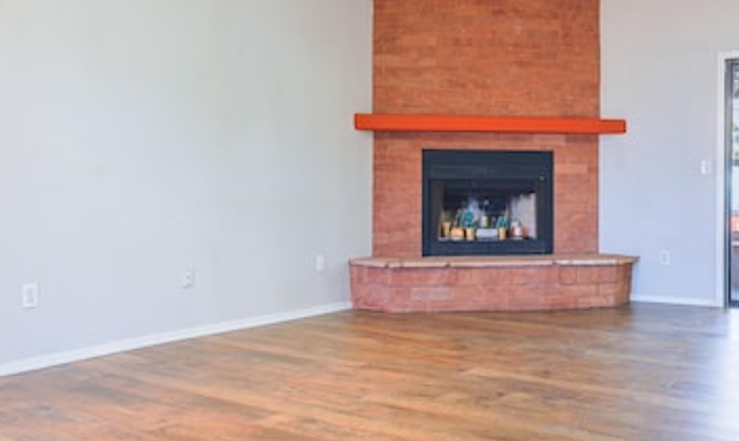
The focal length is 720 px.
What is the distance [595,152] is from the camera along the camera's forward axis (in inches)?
235

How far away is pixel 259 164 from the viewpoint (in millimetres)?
4935

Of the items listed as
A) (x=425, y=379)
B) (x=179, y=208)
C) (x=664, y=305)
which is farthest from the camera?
(x=664, y=305)

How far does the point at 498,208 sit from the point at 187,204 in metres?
2.75

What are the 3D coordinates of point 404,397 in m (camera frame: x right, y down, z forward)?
(0.16, 0.77, 3.22)

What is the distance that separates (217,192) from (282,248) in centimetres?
69

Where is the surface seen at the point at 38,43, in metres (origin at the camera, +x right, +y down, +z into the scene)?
(-1.65, -0.90, 3.75)

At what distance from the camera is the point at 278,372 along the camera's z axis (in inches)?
146

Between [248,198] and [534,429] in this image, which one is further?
[248,198]

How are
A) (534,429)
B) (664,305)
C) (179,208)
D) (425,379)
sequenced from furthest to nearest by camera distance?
1. (664,305)
2. (179,208)
3. (425,379)
4. (534,429)

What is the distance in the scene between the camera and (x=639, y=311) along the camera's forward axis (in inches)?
209

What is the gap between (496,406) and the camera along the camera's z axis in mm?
3074

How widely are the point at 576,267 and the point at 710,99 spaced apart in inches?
67.9

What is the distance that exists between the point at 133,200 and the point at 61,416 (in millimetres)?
1453

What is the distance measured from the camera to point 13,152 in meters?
3.69

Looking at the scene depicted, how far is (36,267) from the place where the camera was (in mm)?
3815

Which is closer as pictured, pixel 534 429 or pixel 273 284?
pixel 534 429

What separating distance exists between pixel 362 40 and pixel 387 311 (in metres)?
2.14

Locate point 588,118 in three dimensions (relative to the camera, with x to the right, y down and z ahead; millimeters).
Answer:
(1863, -862, 5942)

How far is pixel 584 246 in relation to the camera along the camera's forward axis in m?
6.00

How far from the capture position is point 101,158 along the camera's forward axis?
4.05m

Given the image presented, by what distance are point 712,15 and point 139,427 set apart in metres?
5.01

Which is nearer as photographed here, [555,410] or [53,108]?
[555,410]
